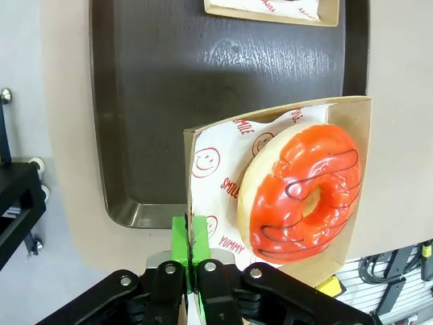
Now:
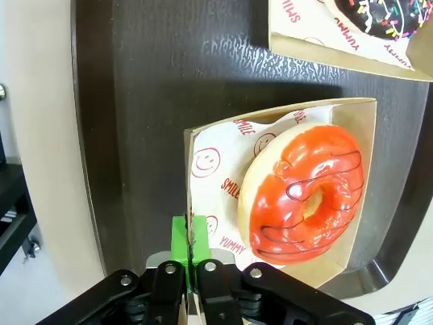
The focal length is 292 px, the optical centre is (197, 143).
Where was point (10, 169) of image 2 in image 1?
[14, 168]
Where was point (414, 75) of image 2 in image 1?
[320, 23]
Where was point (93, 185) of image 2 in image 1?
[97, 111]
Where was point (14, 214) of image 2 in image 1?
[17, 211]
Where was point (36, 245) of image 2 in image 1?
[39, 243]
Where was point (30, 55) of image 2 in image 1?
[57, 28]
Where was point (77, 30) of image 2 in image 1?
[91, 8]
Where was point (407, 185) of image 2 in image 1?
hidden
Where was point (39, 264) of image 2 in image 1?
[42, 262]
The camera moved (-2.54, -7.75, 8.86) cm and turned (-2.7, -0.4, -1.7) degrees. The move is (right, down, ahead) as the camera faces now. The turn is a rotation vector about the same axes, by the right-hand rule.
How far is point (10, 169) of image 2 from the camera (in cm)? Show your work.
Match in image 1: (14, 168)
Lens distortion: too large to triangulate
Depth by eye ≈ 105.0 cm
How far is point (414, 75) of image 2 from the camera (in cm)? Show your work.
Match in image 1: (320, 23)
Lens distortion: too large to triangulate
Depth by eye ≈ 15.5 cm
